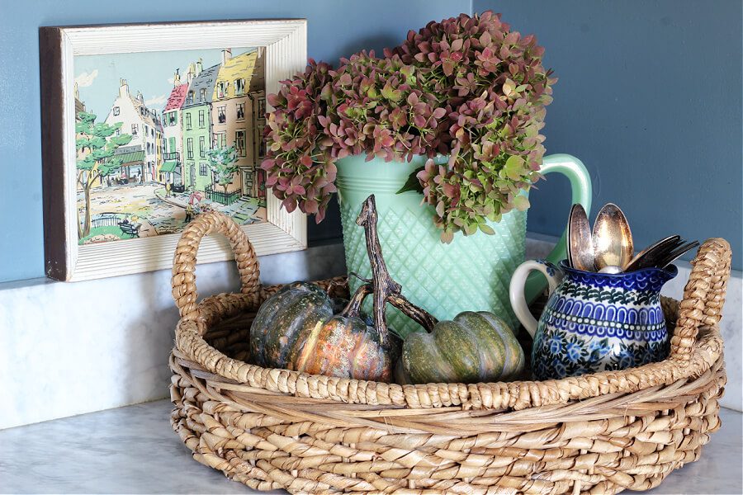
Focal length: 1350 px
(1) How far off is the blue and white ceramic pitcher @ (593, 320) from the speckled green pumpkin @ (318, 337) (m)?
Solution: 0.27 meters
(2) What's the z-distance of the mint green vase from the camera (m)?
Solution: 1.42 meters
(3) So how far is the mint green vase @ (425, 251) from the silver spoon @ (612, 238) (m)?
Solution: 0.19 meters
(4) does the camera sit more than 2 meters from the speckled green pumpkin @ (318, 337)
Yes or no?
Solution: no
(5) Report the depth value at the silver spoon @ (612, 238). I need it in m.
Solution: 1.37 meters
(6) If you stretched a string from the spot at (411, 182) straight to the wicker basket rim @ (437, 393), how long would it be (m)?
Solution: 0.29 meters
